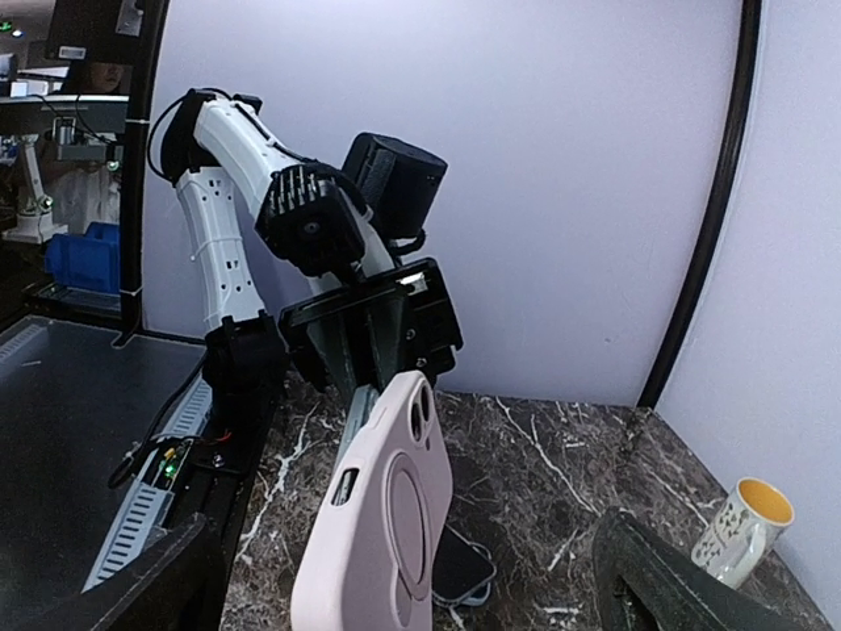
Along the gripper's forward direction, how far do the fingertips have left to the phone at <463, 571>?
17 centimeters along the approach axis.
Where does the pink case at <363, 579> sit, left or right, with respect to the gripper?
Left, as far as I can tell.
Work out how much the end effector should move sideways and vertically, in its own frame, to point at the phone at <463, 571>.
The sideways and vertical offset from the gripper's axis to the phone at <463, 571> is 5 centimeters right and 29 centimeters down.
